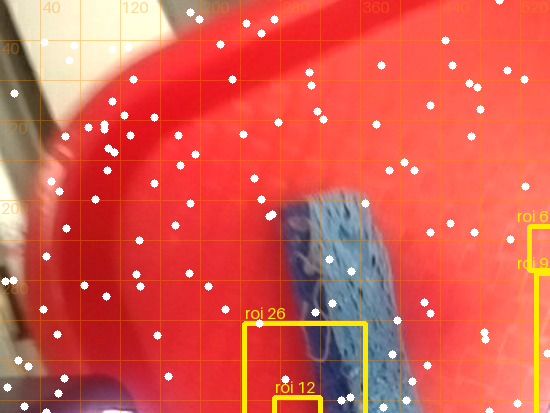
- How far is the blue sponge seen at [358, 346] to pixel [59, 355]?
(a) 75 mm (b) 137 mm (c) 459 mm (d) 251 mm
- a
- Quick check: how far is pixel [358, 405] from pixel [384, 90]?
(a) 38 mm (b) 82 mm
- b
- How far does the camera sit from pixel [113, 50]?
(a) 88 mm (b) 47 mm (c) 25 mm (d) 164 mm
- d
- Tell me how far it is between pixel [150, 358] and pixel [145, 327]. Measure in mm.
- 8 mm
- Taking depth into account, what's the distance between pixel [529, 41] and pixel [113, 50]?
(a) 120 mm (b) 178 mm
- a
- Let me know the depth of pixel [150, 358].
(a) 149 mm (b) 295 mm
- a
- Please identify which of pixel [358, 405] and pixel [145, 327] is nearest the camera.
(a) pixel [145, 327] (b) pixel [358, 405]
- b
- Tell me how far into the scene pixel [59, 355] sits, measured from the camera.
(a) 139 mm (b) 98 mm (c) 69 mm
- a
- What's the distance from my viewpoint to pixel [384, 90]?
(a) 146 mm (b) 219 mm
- a
